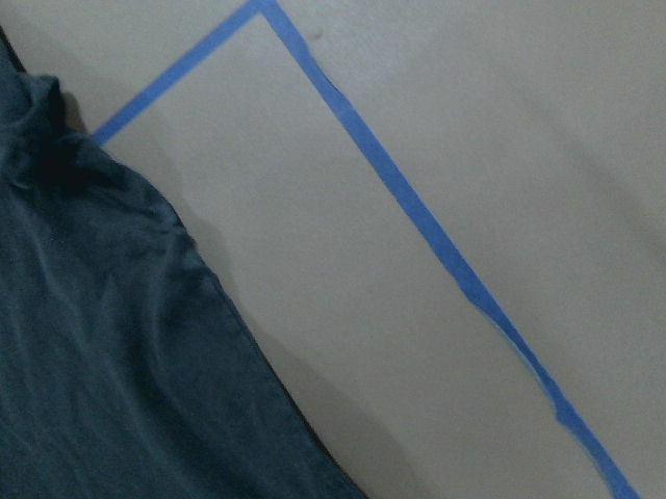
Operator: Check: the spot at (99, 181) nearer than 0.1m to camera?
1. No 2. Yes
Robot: 1. No
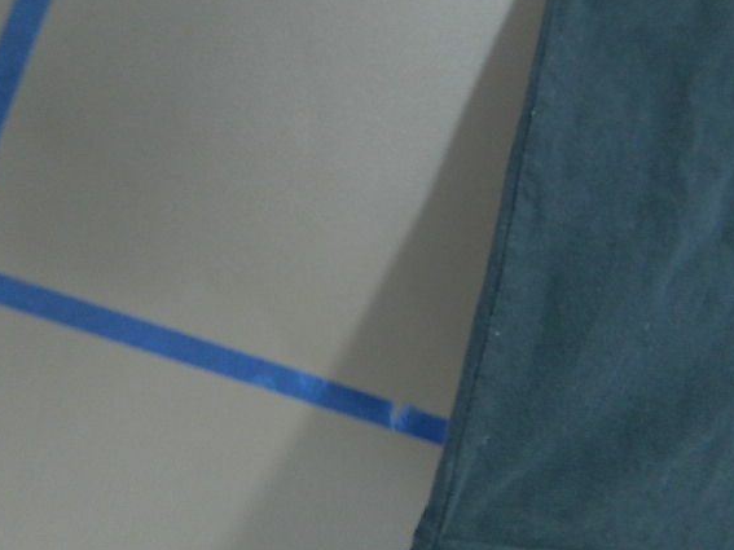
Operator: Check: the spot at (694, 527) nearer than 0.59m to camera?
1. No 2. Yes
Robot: 2. Yes
